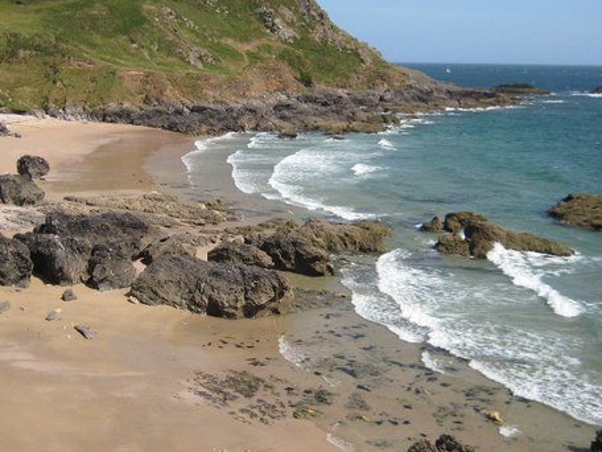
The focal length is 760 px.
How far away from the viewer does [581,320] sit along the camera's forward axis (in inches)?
812

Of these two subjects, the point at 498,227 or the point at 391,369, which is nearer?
the point at 391,369

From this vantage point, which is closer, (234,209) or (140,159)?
(234,209)

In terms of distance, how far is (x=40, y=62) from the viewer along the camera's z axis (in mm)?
69901

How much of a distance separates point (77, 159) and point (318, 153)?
1782 centimetres

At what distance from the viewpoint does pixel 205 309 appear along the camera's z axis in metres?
18.9

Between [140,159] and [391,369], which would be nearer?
[391,369]

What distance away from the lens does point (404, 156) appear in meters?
54.6

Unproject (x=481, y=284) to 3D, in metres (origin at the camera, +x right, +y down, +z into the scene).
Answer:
(5.56, 1.82, 23.89)

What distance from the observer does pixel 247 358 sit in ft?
54.6

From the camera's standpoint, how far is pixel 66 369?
47.0 feet

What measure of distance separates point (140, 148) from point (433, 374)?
39.6m

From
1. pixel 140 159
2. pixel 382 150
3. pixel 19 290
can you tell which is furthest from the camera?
pixel 382 150

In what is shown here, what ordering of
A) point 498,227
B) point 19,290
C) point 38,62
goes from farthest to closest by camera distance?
point 38,62, point 498,227, point 19,290

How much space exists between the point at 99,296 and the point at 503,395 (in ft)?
32.3

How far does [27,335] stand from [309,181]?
27.7 meters

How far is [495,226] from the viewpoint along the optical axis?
1144 inches

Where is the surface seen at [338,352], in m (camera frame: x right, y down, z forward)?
(0.86, 2.89, 17.55)

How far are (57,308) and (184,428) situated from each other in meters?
6.36

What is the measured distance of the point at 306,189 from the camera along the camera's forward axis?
130 feet

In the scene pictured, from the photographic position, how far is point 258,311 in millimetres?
19208

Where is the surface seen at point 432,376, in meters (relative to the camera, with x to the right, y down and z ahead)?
(2.81, 3.21, 16.50)

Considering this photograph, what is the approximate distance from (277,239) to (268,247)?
38cm
